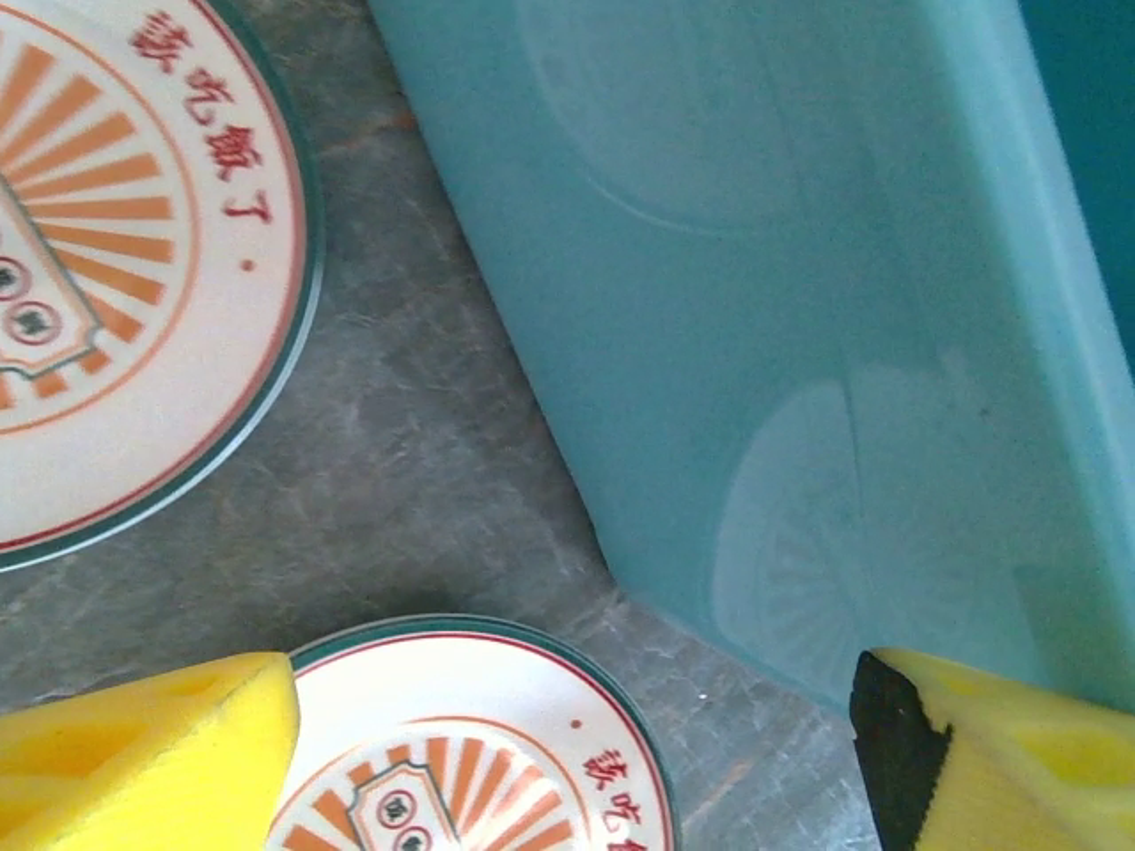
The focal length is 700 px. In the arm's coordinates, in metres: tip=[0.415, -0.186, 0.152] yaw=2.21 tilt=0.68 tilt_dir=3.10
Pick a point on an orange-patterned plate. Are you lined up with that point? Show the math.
Orange-patterned plate: at (479, 772)
Where the gripper would land if lowered vertically: (374, 566)
Gap right in the image ~ 0.031 m
Gap up in the image ~ -0.067 m
Image right, in the arm's axes = (cos(yaw), sin(yaw)) = (cos(2.21), sin(2.21)) = (-0.597, 0.803)
Image up, in the arm's axes = (-sin(yaw), cos(yaw)) = (-0.803, -0.597)
Move = gap right * image right + gap up * image up = 0.031 * (-0.597, 0.803) + (-0.067) * (-0.803, -0.597) = (0.035, 0.065) m
New position = tip + move = (0.415, -0.186) + (0.035, 0.065) = (0.450, -0.121) m
Distance to move = sqrt(0.035**2 + 0.065**2) = 0.074 m
Lined up (within 0.02 m)? 0.074 >= 0.02, so no
